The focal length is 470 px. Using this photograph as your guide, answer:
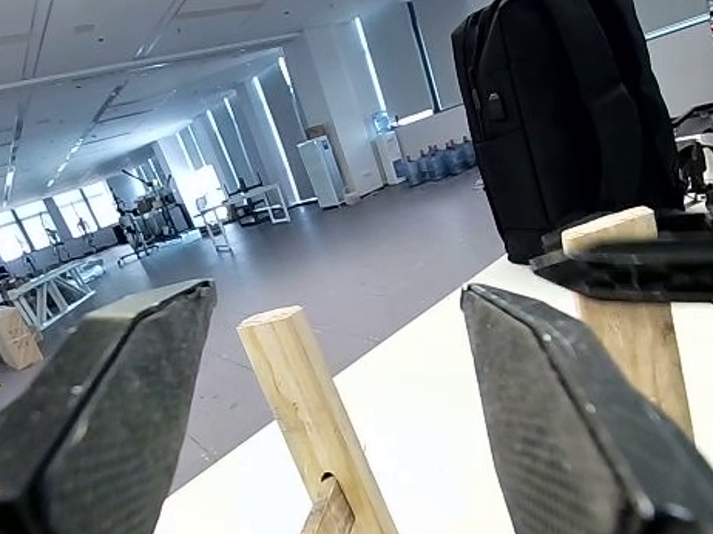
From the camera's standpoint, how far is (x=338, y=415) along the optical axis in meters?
0.193

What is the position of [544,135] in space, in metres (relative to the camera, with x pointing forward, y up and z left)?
(0.688, 0.192, -0.273)

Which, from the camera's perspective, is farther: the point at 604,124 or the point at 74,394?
the point at 604,124

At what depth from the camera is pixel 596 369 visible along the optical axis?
0.205 feet

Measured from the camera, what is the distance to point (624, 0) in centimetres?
69.1

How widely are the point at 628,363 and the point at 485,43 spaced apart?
621 mm

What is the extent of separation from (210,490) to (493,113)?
0.638m

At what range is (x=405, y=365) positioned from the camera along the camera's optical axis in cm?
63.2

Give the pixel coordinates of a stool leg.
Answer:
[306, 426]

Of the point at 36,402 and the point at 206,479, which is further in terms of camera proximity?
the point at 206,479

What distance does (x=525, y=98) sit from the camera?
679 mm

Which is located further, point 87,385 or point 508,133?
point 508,133

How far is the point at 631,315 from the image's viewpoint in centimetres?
20.0

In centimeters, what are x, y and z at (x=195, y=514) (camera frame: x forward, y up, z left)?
(47.8, -25.6, 16.7)

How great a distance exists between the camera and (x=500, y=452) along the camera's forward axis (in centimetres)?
8.2

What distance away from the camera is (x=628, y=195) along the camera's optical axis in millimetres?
697

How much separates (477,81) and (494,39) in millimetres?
62
